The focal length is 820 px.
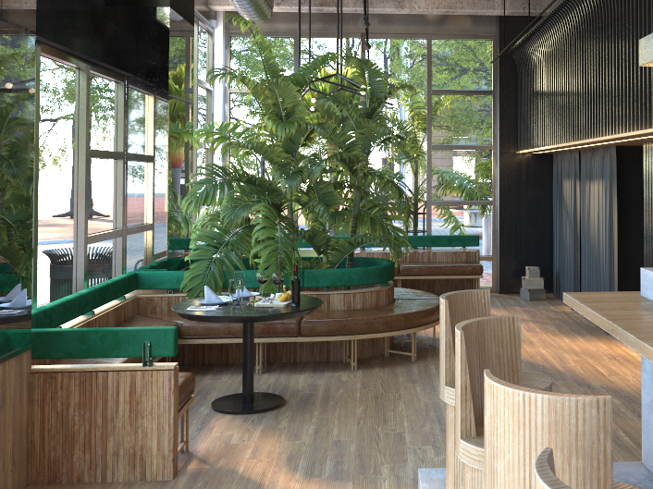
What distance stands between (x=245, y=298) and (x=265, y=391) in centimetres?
77

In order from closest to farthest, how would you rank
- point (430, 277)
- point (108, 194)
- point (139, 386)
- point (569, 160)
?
point (139, 386) → point (108, 194) → point (569, 160) → point (430, 277)

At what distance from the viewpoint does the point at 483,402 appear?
337 cm

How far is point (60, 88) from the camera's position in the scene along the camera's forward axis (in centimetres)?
641

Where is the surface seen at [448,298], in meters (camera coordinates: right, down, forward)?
(0.60, 0.27, 4.07)

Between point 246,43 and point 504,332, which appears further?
point 246,43

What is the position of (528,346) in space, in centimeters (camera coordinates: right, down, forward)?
(202, 102, 817)

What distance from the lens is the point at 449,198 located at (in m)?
11.9

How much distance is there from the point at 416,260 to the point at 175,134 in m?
4.83

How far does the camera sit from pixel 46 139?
620cm

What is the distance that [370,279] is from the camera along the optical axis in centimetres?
784

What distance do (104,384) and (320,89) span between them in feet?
25.2

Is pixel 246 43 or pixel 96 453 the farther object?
pixel 246 43

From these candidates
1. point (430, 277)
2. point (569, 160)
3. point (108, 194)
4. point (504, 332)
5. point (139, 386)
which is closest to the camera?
point (504, 332)

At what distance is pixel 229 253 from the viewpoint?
782cm

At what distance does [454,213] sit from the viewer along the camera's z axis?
39.1 ft

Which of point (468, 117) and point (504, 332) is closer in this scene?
point (504, 332)

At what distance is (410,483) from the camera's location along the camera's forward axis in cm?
471

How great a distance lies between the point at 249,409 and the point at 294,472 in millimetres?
1307

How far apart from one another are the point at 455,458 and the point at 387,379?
3102 mm

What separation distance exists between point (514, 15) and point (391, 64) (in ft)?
6.34

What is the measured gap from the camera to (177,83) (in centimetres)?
808

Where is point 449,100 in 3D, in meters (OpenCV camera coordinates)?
(1.79, -2.10, 11.80)
